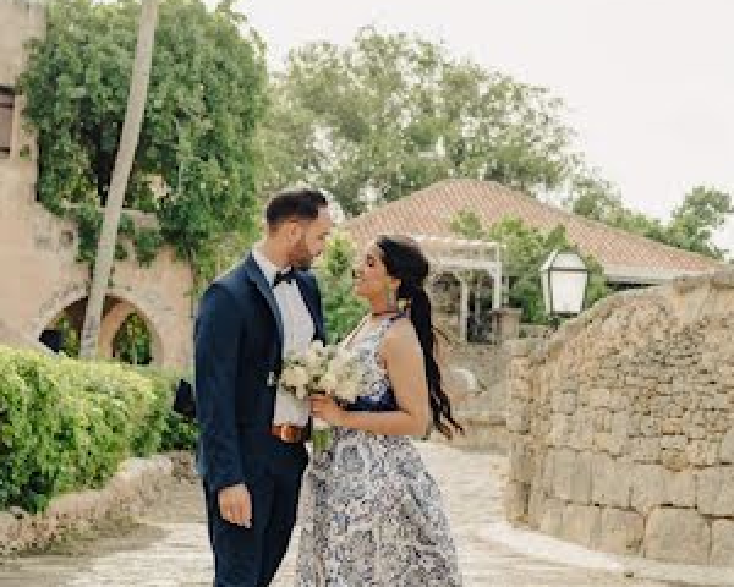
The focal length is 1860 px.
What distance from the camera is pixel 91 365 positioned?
17875mm

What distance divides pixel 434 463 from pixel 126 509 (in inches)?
485

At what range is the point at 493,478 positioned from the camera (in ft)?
79.5

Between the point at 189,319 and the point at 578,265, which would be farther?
the point at 189,319

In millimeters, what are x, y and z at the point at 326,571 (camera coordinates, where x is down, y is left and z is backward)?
(883, 123, -6031)

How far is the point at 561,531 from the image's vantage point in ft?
52.9

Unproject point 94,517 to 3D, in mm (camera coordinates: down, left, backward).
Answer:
(1629, 1974, -14023)

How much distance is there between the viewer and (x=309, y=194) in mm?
5865

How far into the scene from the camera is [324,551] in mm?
6045

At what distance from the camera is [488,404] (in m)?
33.6

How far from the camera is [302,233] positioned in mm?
5882

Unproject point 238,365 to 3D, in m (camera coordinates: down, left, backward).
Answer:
(0.22, 0.38, -5.71)

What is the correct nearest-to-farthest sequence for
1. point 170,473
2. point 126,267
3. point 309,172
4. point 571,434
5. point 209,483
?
point 209,483 → point 571,434 → point 170,473 → point 126,267 → point 309,172

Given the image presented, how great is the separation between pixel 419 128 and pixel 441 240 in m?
20.8

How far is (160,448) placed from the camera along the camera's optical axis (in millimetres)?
21594

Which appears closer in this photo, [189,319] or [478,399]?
[189,319]

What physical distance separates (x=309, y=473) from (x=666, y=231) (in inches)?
1842

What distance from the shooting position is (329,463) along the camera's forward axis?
612 cm

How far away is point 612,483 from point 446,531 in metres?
9.39

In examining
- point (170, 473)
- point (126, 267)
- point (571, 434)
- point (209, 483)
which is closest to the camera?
point (209, 483)

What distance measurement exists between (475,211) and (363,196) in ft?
47.5

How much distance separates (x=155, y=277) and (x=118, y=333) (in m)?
6.96

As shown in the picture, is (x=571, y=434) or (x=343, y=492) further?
(x=571, y=434)
